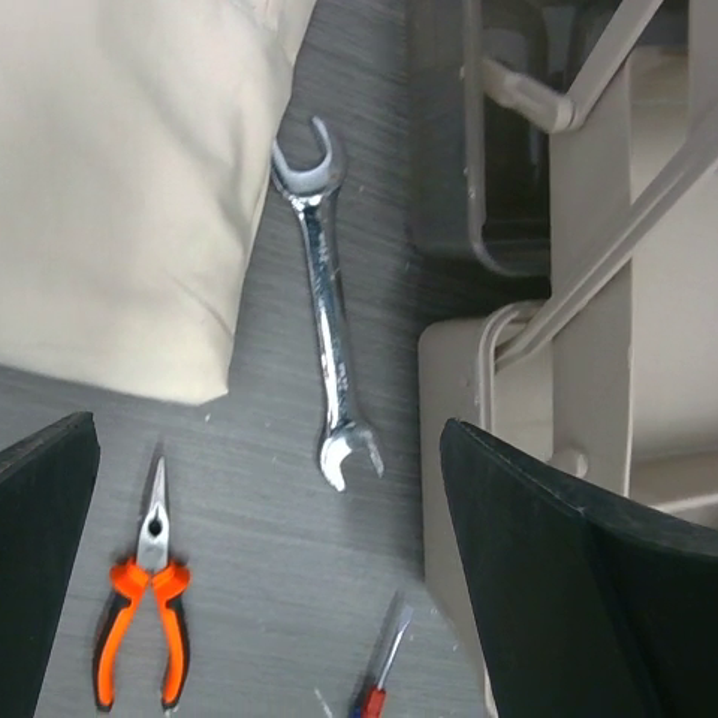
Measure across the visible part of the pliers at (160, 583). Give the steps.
True size ≈ 4.4 cm
Opposite edges: (111, 583), (189, 583)
Apparent size = 189 − 111 = 78 px
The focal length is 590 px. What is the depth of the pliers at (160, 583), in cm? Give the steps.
Depth = focal length × true size ÷ apparent size = 590 × 4.4 ÷ 78 = 33.3 cm
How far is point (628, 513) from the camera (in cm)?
8.7
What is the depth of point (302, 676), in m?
0.39
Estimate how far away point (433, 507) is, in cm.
35.8
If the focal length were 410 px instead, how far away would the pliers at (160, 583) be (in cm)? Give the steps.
Depth = focal length × true size ÷ apparent size = 410 × 4.4 ÷ 78 = 23.1 cm
